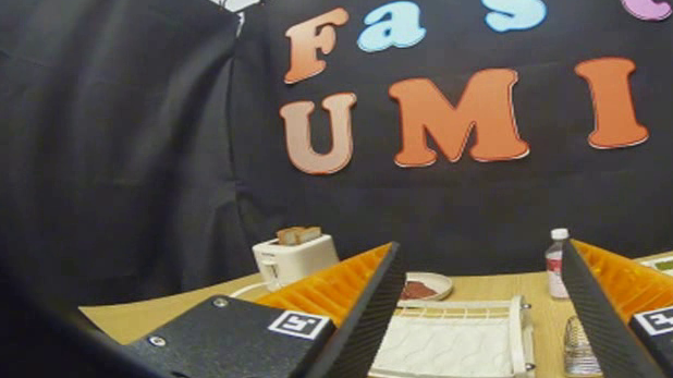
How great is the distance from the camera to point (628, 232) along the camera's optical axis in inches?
26.87

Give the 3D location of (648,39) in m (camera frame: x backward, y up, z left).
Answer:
(-0.594, 0.443, -0.807)

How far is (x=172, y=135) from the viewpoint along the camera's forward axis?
3.742 feet

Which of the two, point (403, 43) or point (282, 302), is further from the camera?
point (403, 43)

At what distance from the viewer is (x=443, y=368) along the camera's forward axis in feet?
1.385

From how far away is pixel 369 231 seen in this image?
106.2 centimetres

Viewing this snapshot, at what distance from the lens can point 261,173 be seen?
4.134ft

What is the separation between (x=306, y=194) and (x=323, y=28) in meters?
0.635

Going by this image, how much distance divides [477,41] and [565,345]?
88.3 cm

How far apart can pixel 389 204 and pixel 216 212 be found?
24.46 inches

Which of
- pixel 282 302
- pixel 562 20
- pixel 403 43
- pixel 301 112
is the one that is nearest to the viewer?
pixel 282 302

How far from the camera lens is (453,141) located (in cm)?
91.1

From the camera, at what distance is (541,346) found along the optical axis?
42.0 centimetres

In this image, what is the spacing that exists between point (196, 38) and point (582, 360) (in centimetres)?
150.1

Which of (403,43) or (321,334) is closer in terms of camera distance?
(321,334)

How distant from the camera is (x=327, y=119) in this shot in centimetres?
111.7

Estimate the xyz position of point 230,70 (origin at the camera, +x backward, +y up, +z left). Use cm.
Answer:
(-131.9, 49.6, 45.6)

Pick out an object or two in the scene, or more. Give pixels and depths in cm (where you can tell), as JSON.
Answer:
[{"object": "small bottle", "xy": [557, 264]}, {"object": "wire basket", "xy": [578, 348]}, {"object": "white toaster", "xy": [294, 254], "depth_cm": 73.6}, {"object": "small dish", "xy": [426, 288], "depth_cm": 77.7}, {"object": "white dish rack", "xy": [454, 345], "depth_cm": 48.1}]
